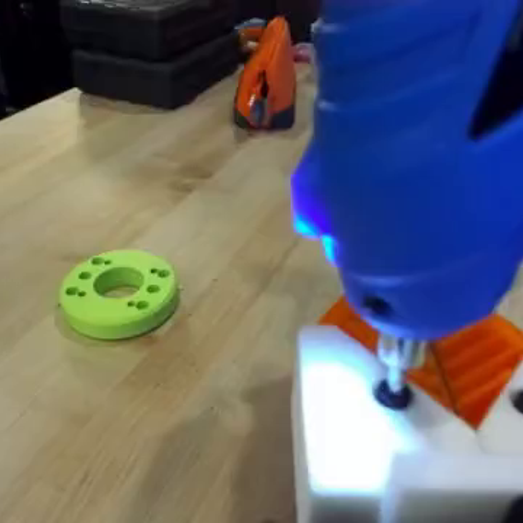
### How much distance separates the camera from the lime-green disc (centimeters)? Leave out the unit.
38.0

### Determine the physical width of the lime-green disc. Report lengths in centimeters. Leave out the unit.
8.7

